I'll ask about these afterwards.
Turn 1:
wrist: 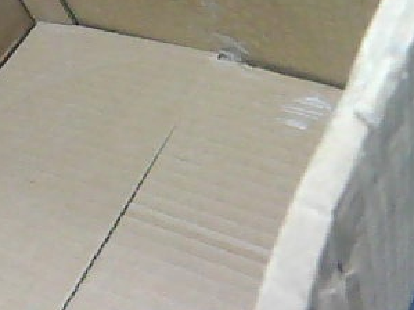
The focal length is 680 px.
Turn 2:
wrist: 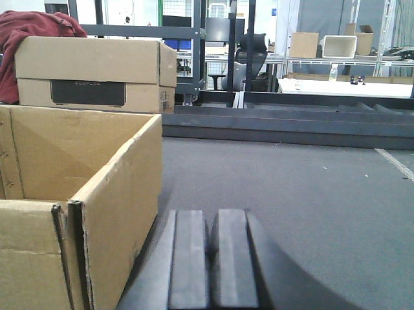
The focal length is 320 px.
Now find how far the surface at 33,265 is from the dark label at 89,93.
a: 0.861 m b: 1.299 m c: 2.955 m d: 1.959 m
a
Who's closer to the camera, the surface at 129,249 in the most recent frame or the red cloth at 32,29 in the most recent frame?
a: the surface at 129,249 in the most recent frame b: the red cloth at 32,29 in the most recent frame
a
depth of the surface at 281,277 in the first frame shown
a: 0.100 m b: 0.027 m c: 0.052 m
a
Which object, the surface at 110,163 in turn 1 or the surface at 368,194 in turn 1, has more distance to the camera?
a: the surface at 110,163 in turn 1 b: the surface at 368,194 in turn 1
a
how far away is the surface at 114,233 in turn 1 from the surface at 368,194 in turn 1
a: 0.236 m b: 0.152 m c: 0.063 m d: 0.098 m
a
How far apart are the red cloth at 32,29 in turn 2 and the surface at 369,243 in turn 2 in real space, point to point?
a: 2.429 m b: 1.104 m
b
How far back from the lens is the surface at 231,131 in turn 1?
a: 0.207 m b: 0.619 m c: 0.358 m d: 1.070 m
c
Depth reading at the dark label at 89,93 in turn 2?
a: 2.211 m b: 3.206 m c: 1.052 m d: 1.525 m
c
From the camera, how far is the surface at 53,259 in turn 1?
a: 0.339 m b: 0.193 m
a
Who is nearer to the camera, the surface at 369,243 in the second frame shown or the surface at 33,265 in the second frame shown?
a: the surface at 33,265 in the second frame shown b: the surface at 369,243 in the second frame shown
a
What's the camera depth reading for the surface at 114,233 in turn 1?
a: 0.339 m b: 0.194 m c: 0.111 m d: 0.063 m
a
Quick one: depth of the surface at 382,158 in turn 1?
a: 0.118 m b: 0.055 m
a
